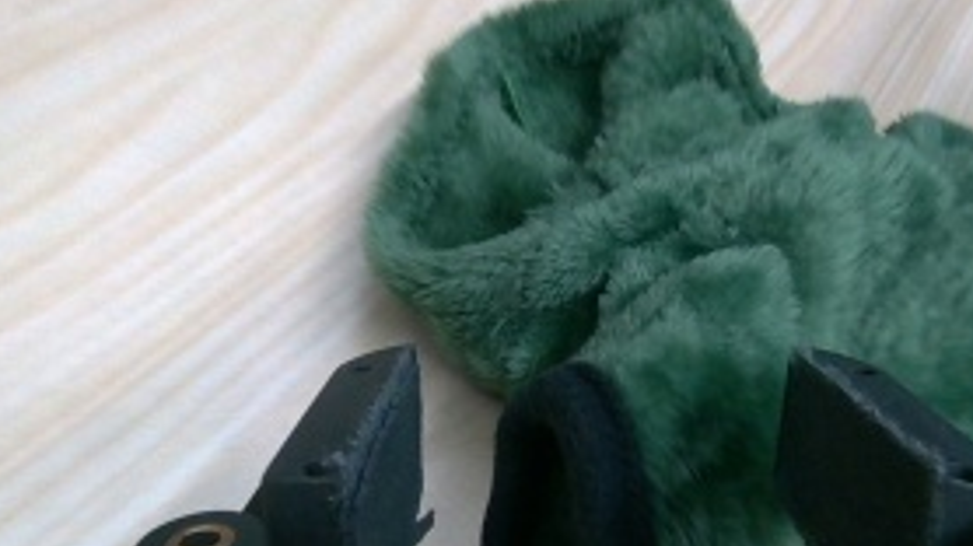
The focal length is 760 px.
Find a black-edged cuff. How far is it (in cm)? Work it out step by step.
Pixel: (565, 533)
Edges: (480, 537), (654, 516)
Size in pixels = √((654 − 480)² + (537 − 516)²) = 175 px
Physical size ≈ 3.0 cm
Distance from the camera = focal length × physical size / size in pixels = 760 × 3.0 / 175 = 13.0 cm
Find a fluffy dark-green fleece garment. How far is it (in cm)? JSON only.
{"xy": [775, 232], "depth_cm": 14.3}
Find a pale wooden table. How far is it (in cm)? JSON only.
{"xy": [57, 201], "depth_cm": 17.5}
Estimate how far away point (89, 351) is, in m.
0.16
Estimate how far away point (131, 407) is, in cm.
15.3
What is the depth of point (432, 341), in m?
0.18
